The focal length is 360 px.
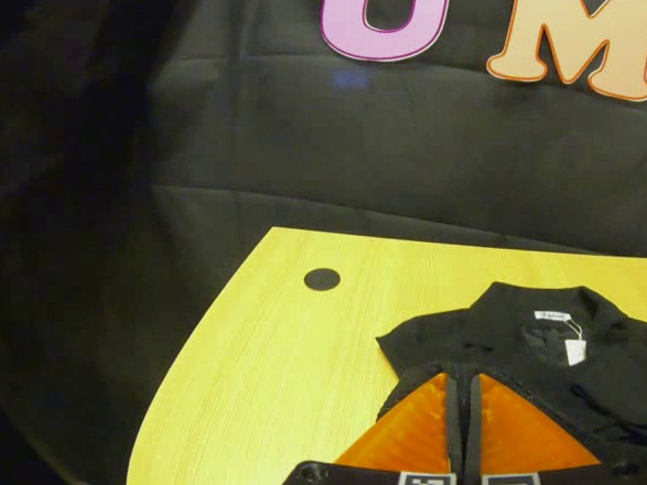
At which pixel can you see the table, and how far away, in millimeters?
[282,356], 376 millimeters

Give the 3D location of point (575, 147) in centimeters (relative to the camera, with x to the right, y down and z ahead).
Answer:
(44.4, -20.4, 48.7)

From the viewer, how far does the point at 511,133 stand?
20.84 inches

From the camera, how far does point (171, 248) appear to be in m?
0.97

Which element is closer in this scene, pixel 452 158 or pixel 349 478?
pixel 349 478

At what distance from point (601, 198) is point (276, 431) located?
0.70 metres

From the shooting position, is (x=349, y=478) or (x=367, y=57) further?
(x=367, y=57)

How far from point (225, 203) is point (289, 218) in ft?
0.60

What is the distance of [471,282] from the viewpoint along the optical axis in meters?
0.47

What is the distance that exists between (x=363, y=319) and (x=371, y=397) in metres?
0.13

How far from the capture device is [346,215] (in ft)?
2.48

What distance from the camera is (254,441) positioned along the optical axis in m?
0.28

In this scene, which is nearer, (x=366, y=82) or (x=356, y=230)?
(x=366, y=82)

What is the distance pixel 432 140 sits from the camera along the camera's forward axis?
1.963ft

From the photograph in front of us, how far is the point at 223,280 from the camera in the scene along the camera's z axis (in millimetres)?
993

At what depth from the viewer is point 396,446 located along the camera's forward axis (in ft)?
0.30

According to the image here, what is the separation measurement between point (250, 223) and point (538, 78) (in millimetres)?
722

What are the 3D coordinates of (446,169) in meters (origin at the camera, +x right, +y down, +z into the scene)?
(0.229, -0.159, 0.616)
